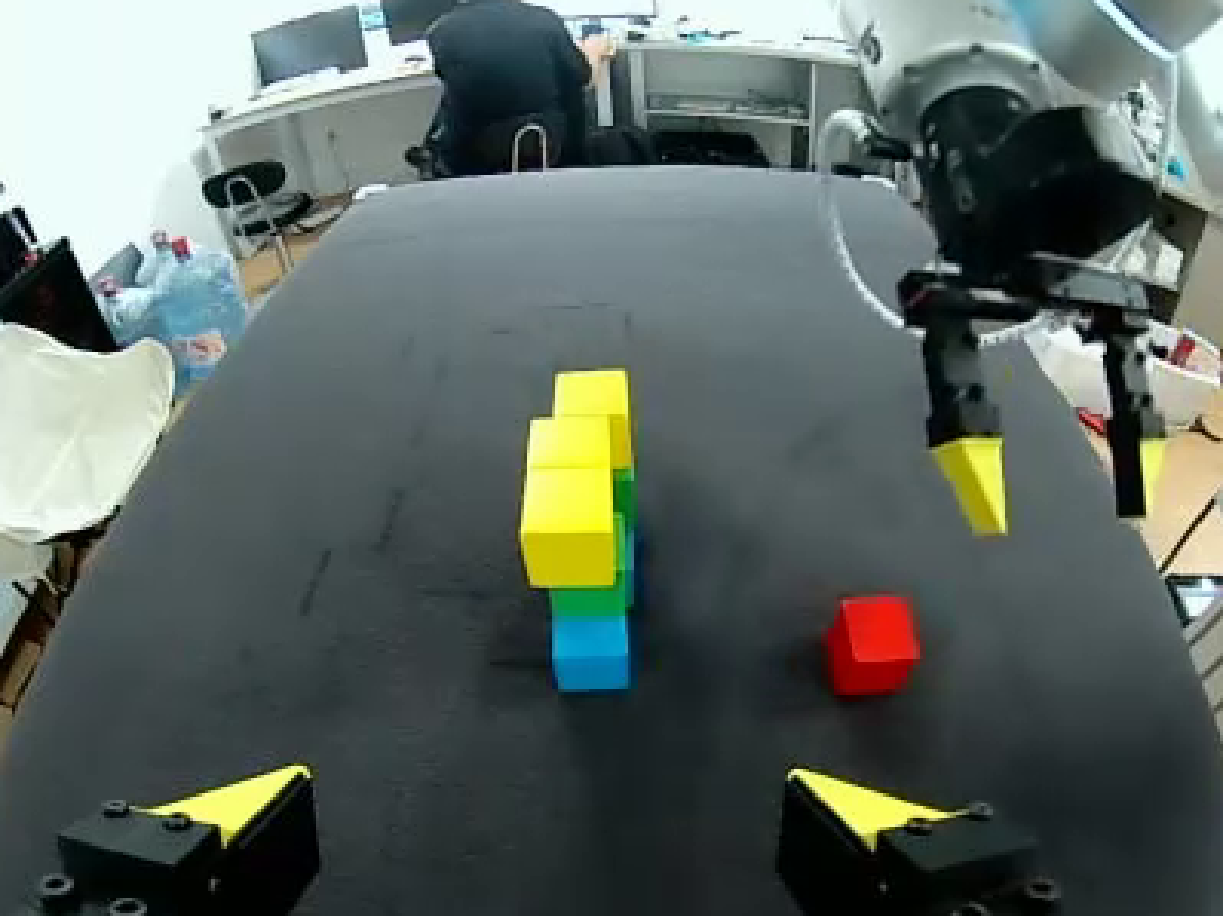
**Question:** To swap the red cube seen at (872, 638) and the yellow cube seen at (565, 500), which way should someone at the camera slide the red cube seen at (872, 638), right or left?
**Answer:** Left

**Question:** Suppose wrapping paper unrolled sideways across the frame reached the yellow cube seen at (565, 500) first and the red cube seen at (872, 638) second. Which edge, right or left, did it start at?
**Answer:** Left

